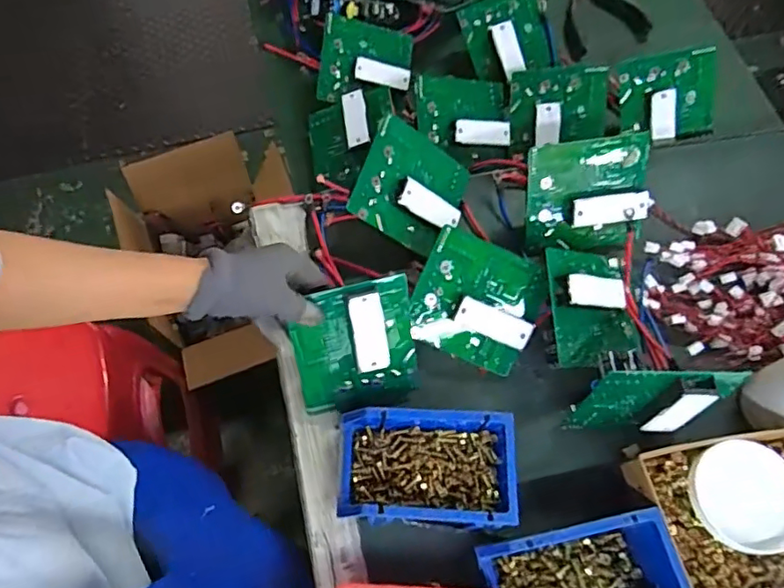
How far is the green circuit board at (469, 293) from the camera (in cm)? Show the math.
Endpoints: (419, 274), (534, 327)
Actual size ≈ 13.1 cm
Apparent size = √((534 − 419)² + (327 − 274)²) = 127 px
Focal length ≈ 570 px
Distance = focal length × actual size / apparent size = 570 × 13.1 / 127 = 58.8 cm
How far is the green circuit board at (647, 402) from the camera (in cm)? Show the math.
Endpoints: (568, 421), (749, 373)
Actual size ≈ 17.7 cm
Apparent size = √((749 − 568)² + (421 − 373)²) = 187 px
Distance = focal length × actual size / apparent size = 570 × 17.7 / 187 = 54.0 cm
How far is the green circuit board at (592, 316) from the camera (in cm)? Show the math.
Endpoints: (592, 253), (592, 368)
Actual size ≈ 11.8 cm
Apparent size = 368 − 253 = 115 px
Distance = focal length × actual size / apparent size = 570 × 11.8 / 115 = 58.5 cm
